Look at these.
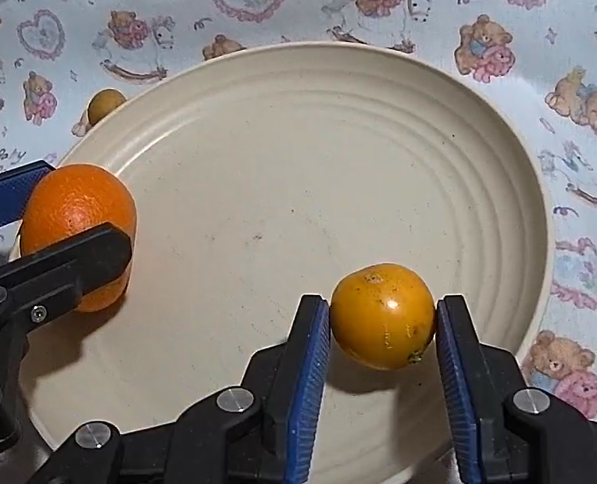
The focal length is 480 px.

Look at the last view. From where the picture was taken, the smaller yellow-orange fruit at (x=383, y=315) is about 112 millimeters away.
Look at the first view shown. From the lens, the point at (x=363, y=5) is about 204 millimeters away.
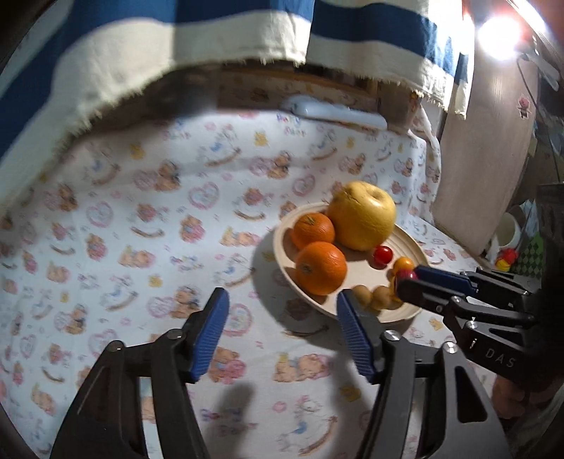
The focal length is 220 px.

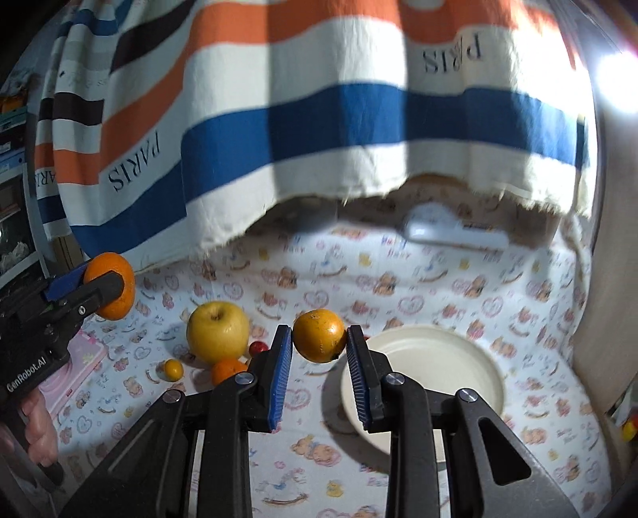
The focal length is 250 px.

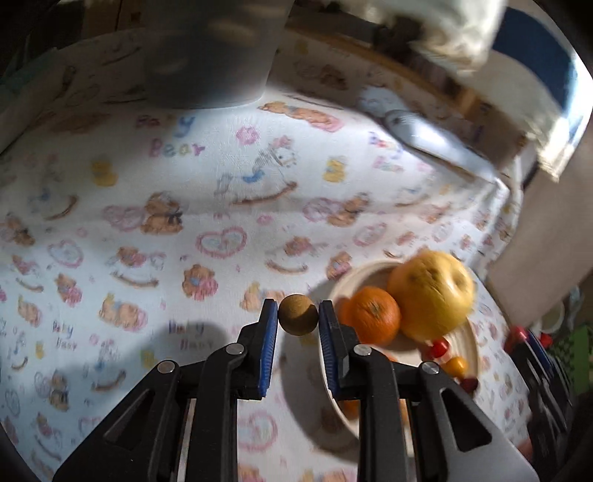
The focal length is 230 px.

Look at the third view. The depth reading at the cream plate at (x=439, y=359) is 274 millimeters.
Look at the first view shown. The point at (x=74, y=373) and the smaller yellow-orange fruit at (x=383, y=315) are 110 millimeters apart.
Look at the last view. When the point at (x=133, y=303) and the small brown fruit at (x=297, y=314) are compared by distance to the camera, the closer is the small brown fruit at (x=297, y=314).
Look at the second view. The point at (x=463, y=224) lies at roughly 337 millimeters from the camera.
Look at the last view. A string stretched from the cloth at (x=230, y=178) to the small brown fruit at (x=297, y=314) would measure 81 millimeters.
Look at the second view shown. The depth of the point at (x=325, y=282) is 181 millimeters.
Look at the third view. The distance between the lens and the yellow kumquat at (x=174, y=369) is 257 millimeters.
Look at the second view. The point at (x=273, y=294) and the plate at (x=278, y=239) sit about 61 millimeters from each other.
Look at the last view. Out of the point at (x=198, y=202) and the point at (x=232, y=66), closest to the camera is the point at (x=232, y=66).
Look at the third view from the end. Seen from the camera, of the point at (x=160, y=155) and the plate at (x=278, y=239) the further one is the plate at (x=278, y=239).
